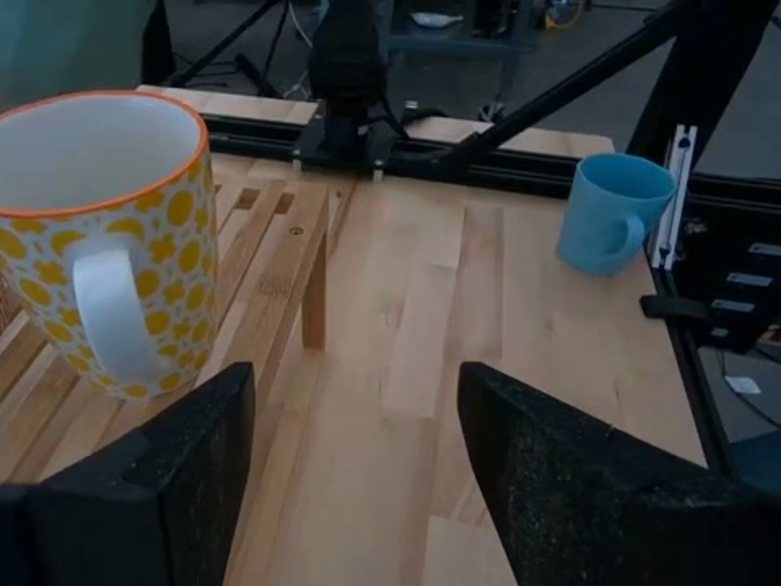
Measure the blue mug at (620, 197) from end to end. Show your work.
Actual size ≈ 12.1 cm
Endpoints: (600, 274), (632, 156)
Size in pixels = √((632 - 600)² + (274 - 156)²) = 122 px
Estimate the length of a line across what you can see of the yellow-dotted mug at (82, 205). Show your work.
Actual size ≈ 11.9 cm
Endpoints: (70, 94), (103, 388)
Size in pixels = √((103 - 70)² + (388 - 94)²) = 296 px
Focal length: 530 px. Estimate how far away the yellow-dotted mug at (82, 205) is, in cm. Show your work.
Distance from the camera = focal length · actual size / size in pixels = 530 · 11.9 / 296 = 21.3 cm
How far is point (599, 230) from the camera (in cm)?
50.4
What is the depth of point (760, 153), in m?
2.288
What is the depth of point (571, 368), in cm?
45.7
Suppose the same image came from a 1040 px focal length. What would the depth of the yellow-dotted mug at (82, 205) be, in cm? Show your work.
Distance from the camera = focal length · actual size / size in pixels = 1040 · 11.9 / 296 = 41.8 cm
